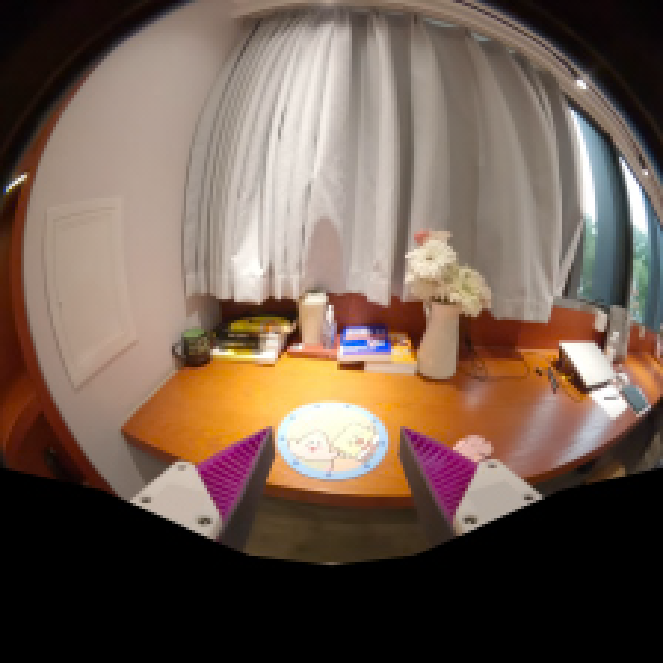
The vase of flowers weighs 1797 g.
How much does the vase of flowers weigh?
1797 g
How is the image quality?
The image is slightly soft and low in resolution, with warm light on the desk and dark fisheye edges.
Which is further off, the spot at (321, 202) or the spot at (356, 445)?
the spot at (321, 202)
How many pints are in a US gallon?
There are 8 pints in a US gallon.
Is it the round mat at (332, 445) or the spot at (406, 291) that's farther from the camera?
the spot at (406, 291)
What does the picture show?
A fisheye view of a wooden desk by a curtained window, with books, a mug, a vase of flowers and a round cartoon mat, seen between two gripper fingers.
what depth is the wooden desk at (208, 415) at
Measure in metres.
~0.51 meters
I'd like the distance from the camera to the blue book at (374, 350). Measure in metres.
~0.71 meters
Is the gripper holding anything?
No, its fingers are open and nothing is between them in its grasp.
